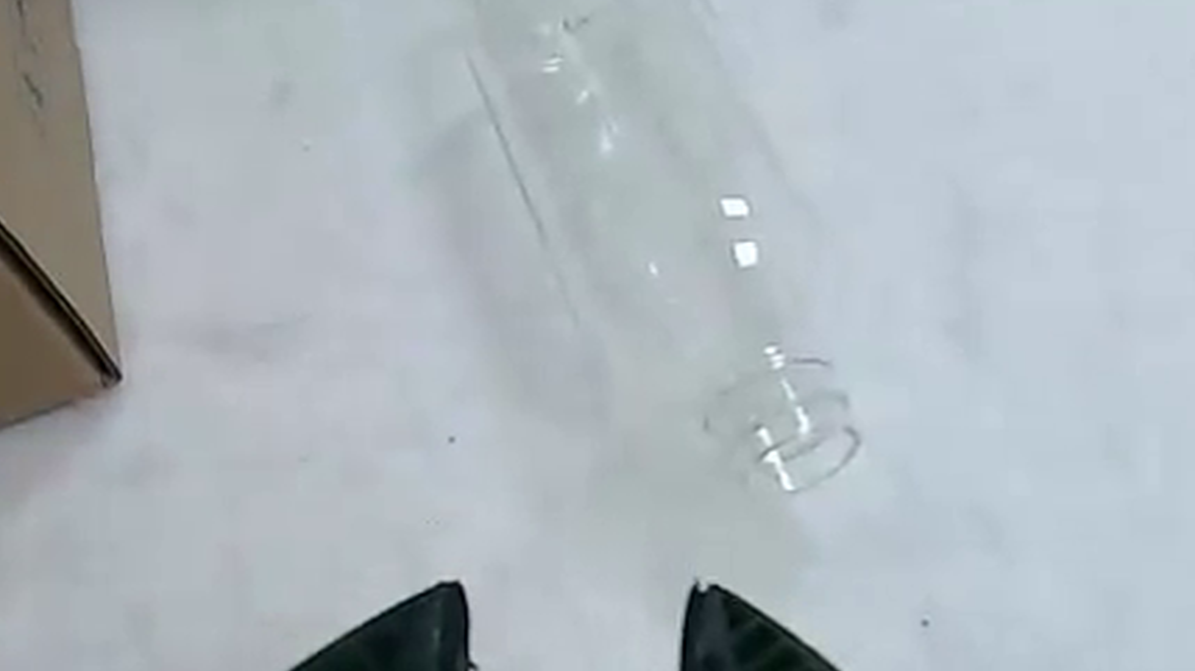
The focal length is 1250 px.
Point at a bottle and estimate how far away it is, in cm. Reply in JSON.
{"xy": [644, 165], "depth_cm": 23.0}
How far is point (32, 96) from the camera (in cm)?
22.4
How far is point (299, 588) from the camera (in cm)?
20.0
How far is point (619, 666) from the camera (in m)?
0.187
